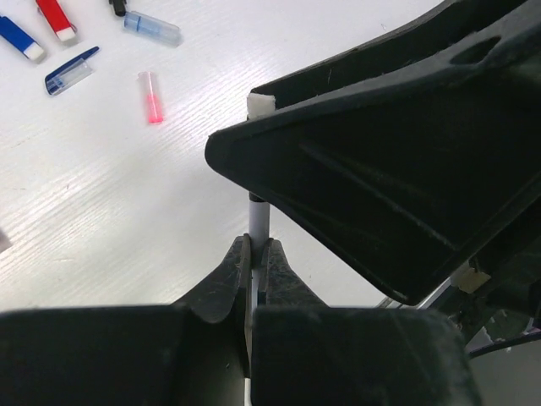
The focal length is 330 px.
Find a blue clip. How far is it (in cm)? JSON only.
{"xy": [73, 71], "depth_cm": 24.9}
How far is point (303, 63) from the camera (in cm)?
31.5
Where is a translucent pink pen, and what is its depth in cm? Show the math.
Position in the image: (147, 78)
Endpoints: (146, 72), (156, 123)
Size in the image = √((156 - 146)² + (123 - 72)²) = 52 px
Actual size ≈ 4.2 cm
Depth = focal length · actual size / size in the image = 330 · 4.2 / 52 = 26.7 cm
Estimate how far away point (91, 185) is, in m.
0.259
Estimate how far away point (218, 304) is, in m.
0.076
